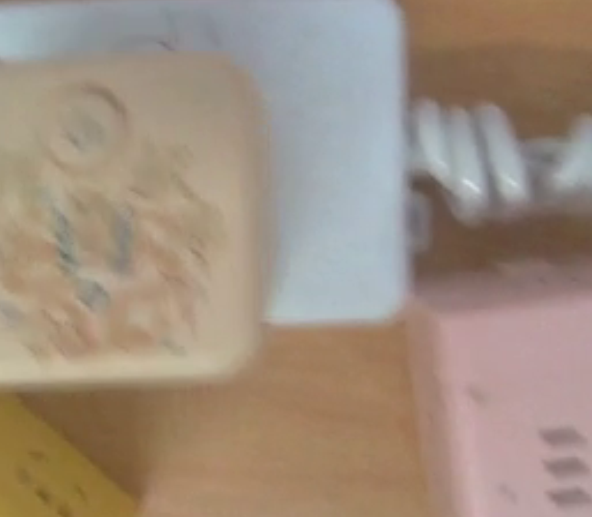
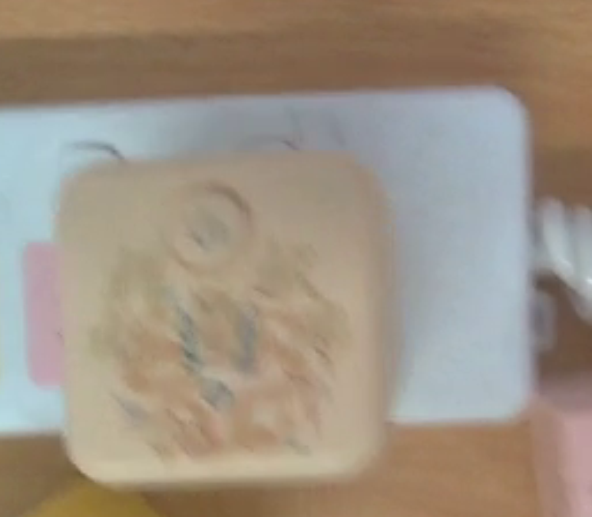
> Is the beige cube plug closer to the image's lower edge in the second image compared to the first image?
yes
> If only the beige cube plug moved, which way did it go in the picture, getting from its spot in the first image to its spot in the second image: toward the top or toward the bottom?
toward the bottom
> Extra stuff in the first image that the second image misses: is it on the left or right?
right
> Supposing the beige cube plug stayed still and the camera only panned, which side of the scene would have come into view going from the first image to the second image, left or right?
left
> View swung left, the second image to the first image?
no
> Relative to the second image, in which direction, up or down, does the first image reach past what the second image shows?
down
